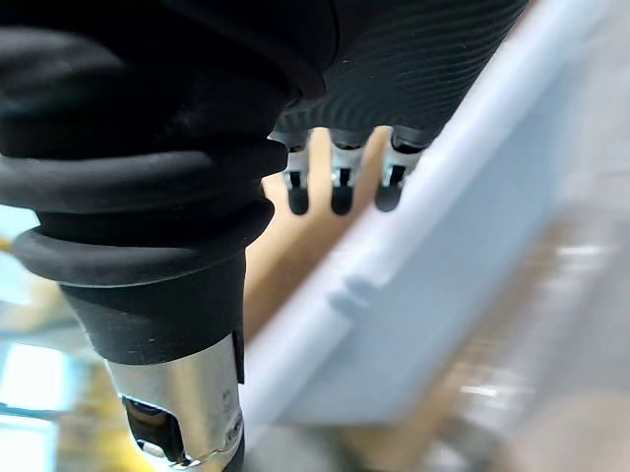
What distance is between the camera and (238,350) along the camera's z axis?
0.08 meters

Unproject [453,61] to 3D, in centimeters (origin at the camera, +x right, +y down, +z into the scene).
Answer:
(3.3, -4.2, 6.7)

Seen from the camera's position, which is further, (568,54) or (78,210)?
(568,54)

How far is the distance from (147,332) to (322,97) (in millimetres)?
65

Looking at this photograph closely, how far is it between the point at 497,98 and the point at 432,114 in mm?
166

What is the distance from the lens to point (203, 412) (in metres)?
0.08

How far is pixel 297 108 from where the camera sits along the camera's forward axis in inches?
2.69

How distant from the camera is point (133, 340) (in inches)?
2.51

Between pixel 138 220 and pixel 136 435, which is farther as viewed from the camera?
pixel 136 435

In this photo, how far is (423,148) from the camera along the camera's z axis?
129 mm

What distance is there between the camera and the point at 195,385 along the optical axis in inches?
2.91

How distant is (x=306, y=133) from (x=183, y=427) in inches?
4.20

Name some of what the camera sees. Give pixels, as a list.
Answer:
- bin (443, 296)

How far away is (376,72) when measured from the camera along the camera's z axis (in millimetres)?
68

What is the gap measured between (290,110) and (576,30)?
0.977 feet

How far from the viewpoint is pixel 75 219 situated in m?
0.05

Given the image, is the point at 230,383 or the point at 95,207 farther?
the point at 230,383

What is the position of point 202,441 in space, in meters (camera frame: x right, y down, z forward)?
(-0.029, 0.053, 0.082)
